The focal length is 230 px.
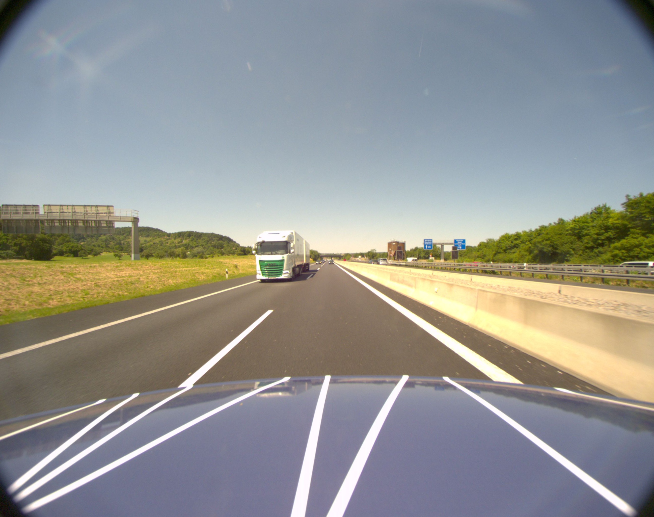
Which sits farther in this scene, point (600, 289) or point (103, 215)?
point (103, 215)

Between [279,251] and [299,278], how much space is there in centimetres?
319

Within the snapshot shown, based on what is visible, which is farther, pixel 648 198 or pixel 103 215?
pixel 648 198

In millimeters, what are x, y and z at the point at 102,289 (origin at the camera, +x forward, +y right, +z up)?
(13785, -13557, -1676)

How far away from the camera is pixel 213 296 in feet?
37.0

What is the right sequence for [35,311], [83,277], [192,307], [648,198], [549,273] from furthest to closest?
[648,198]
[549,273]
[83,277]
[35,311]
[192,307]

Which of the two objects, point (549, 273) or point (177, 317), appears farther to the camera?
point (549, 273)

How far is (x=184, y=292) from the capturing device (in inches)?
511

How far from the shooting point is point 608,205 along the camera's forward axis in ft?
150

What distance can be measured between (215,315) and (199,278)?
18220 mm

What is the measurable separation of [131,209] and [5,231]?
1789 cm

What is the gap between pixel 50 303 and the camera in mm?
10619

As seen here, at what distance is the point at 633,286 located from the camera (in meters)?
15.2

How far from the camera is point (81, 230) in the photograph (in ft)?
107

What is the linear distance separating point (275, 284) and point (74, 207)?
37.5 metres

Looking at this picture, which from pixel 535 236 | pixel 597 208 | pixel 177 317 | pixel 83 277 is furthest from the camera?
pixel 535 236

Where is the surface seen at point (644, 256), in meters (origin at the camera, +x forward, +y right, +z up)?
(35.22, 48.41, 0.67)

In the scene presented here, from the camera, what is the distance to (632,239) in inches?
1420

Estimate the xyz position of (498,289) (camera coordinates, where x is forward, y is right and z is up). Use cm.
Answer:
(742, 549, -93)

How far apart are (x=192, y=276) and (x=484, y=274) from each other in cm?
3142

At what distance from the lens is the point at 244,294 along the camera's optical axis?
1159 cm

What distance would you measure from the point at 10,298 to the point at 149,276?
336 inches

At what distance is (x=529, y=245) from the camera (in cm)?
6049
